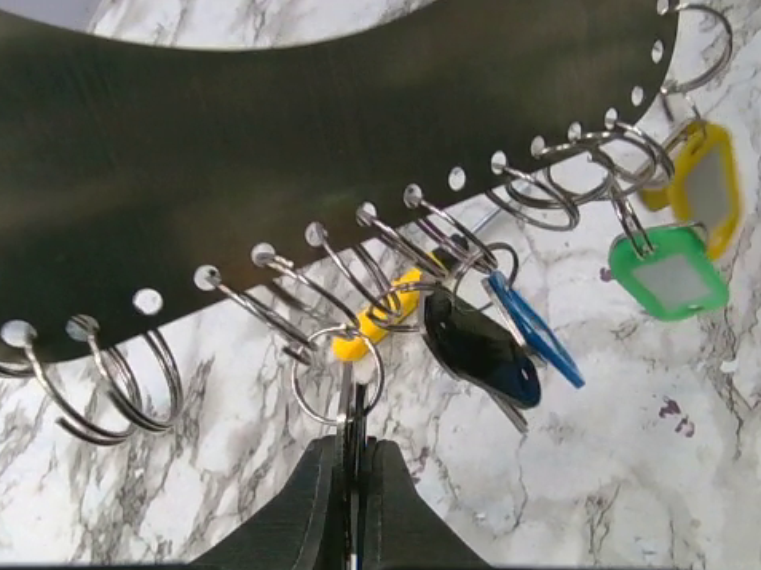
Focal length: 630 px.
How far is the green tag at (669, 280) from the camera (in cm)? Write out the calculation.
Real size ~ 2.4 cm
Edges: (654, 229), (681, 318)
Size in the image = sqrt((681 - 654)**2 + (318 - 229)**2) = 93 px
Distance = focal length * real size / size in the image = 630 * 2.4 / 93 = 16.3 cm
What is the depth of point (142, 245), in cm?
9.3
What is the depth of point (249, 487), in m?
0.383
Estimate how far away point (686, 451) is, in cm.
29.3
